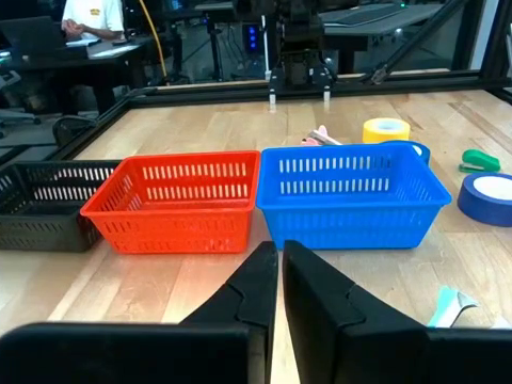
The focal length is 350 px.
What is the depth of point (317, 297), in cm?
6.9
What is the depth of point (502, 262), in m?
0.28
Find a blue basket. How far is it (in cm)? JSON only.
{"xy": [360, 209], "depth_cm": 27.8}
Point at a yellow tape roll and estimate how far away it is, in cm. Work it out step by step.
Pixel: (383, 129)
Endpoints: (363, 131), (409, 131)
Size in the image = 409 - 363 = 46 px
Physical size: about 5.5 cm
Depth = focal length * physical size / size in the image = 350 * 5.5 / 46 = 41.8 cm
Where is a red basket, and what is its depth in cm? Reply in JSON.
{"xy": [203, 187], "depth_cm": 39.4}
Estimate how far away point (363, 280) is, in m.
0.28
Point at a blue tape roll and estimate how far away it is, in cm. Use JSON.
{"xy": [496, 197], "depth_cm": 32.4}
